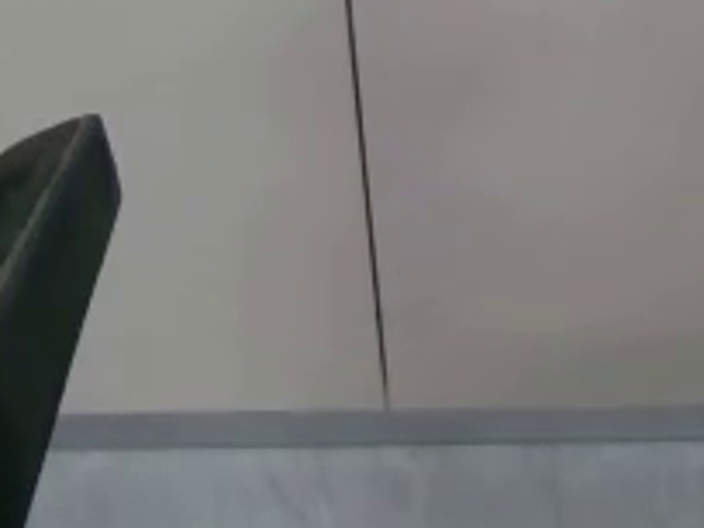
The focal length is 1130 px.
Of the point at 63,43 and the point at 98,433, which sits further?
the point at 98,433

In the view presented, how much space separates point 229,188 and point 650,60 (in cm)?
23.9

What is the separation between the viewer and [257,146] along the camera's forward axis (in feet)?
2.00

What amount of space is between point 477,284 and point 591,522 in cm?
24.0

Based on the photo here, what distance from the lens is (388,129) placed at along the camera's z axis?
1.964ft

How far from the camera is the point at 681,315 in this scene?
0.69 metres

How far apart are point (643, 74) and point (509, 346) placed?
0.22 m

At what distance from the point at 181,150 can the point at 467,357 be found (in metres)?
0.23

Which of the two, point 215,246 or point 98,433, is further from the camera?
point 98,433

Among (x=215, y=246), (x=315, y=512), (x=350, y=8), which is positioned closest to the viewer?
(x=350, y=8)

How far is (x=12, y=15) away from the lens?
562 millimetres

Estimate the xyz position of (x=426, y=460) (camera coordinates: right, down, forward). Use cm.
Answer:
(5.7, 14.6, 85.6)

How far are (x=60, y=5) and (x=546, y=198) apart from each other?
276mm

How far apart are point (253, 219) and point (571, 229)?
7.15 inches

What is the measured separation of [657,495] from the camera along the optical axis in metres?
0.82

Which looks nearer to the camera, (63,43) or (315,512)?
(63,43)

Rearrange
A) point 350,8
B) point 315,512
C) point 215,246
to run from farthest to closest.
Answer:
point 315,512 > point 215,246 > point 350,8

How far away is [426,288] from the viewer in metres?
0.68

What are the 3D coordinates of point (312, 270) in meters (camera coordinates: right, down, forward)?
(-0.022, 0.003, 0.674)

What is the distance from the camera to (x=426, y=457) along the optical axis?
0.86 m

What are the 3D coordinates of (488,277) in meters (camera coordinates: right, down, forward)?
(0.082, 0.007, 0.673)

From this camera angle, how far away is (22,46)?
0.57 m

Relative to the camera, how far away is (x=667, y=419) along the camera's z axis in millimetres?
828
